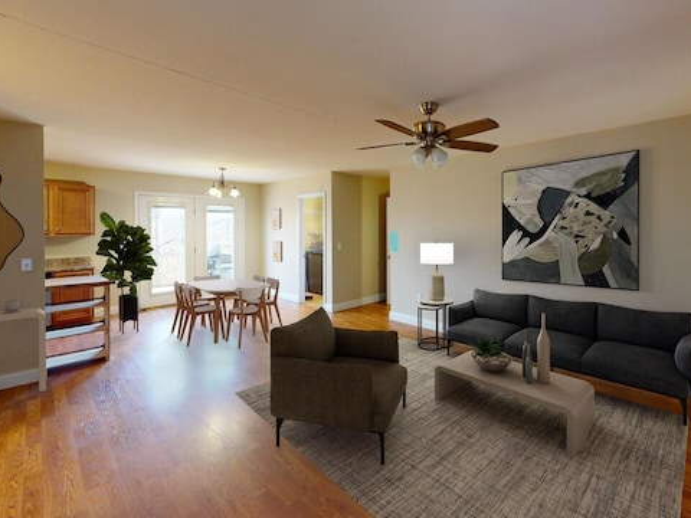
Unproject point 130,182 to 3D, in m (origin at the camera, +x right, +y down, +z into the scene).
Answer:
(-3.70, -1.35, 6.85)

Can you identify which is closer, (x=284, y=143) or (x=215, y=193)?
(x=284, y=143)

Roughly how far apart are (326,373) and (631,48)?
8.88 feet

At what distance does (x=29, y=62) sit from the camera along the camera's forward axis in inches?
101

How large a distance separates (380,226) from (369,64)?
5.33 meters

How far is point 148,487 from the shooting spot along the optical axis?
87.9 inches

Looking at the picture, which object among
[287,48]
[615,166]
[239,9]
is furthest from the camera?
[615,166]

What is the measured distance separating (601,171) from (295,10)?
3.38 meters

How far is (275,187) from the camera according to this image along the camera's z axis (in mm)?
7989

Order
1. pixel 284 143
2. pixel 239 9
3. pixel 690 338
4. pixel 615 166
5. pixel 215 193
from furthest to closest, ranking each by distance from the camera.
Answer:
pixel 215 193 > pixel 284 143 > pixel 615 166 > pixel 690 338 > pixel 239 9

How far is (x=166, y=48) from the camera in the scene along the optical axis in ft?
7.47

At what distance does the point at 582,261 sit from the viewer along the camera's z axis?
3.68 m

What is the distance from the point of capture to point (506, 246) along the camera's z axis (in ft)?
14.3

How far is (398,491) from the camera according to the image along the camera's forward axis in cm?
204

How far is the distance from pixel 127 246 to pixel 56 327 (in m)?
1.65

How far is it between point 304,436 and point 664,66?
3.52 meters

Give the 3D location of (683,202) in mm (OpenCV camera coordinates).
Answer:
(3144, -530, 3052)

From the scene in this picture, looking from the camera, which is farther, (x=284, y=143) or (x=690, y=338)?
(x=284, y=143)

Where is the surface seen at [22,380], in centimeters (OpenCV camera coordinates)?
(-306, 117, 388)

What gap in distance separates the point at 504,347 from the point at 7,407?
4384 mm

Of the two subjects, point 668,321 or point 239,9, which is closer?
point 239,9

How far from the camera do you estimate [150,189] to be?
7.03 meters

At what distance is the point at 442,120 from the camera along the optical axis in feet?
11.1
